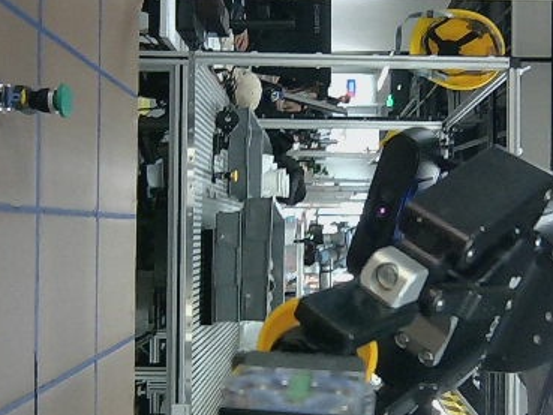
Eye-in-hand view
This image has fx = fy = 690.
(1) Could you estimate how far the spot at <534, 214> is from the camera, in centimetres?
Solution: Approximately 26.2 cm.
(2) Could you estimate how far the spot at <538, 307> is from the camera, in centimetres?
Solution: Approximately 29.3 cm.
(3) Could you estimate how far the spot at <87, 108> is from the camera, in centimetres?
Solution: Approximately 110.6 cm.
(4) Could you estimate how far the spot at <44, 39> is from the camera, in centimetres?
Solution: Approximately 93.9 cm.
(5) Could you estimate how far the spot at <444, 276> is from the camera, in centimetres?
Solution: Approximately 24.5 cm.
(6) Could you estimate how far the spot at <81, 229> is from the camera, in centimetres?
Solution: Approximately 108.7 cm.
